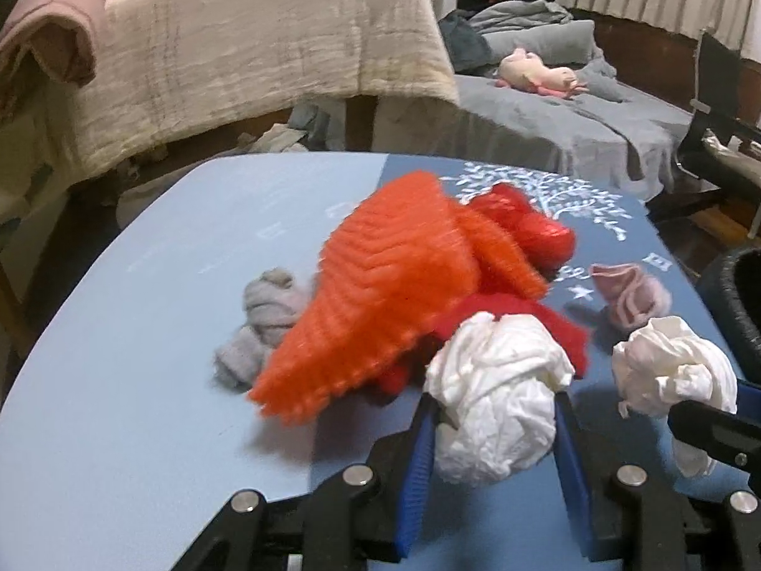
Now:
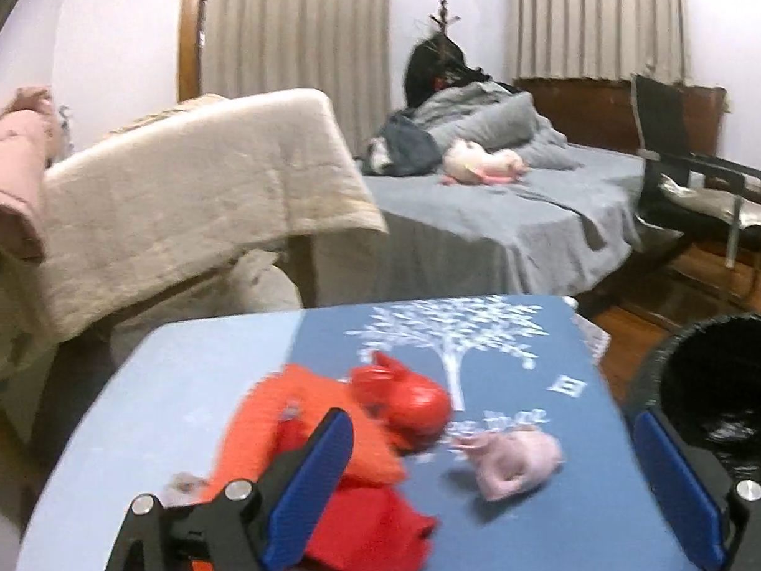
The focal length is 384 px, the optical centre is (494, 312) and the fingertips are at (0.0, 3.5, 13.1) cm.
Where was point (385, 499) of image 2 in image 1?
[531, 307]
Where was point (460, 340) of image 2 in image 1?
[555, 205]
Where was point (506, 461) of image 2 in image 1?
[641, 293]
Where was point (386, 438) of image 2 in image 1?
[522, 256]
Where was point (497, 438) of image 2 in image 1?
[635, 270]
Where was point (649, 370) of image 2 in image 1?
[719, 269]
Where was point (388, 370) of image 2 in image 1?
[513, 201]
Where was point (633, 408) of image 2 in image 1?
[708, 296]
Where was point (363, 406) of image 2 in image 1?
[496, 224]
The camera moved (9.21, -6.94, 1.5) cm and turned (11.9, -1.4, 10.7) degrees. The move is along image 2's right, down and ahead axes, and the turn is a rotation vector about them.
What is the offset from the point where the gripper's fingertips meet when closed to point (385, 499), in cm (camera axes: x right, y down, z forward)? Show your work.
Same point in image 1: (531, 307)
Lens distortion: too large to triangulate
Estimated depth: about 19.4 cm
Right of the camera: about -6.2 cm
Down from the camera: about 10.7 cm
Offset = (right, down, depth) - fingertips = (-6.2, 10.7, 19.4) - (0.0, 3.5, 13.1) = (-6.2, 7.2, 6.3) cm
Between the fingers? no
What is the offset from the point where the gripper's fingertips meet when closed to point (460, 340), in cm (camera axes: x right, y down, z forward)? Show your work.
Same point in image 1: (555, 205)
Lens distortion: small
Without the rotation = (555, 205) rotated by (-11.9, 1.4, -10.7) degrees = (549, 277)
Shift in x = 549 - 460 = 89 px
Pixels from centre = 549 - 494 = 55 px
Depth = (focal length * move right - pixels from centre * move ahead) / shift = (384 * 9.21 - 55 * 1.5) / 89 = (3536.64 - 82.5) / 89 = 3454.14 / 89 = 38.8 cm
Right of the camera = (x - centre x) * depth / focal length = (460 - 494) * 38.8 / 384 = -3.4 cm
Down from the camera = (y - centre y) * depth / focal length = (340 - 312) * 38.8 / 384 = 2.8 cm
Offset = (right, down, depth) - fingertips = (-3.4, 2.8, 38.8) - (0.0, 3.5, 13.1) = (-3.4, -0.7, 25.7) cm
Between the fingers? no
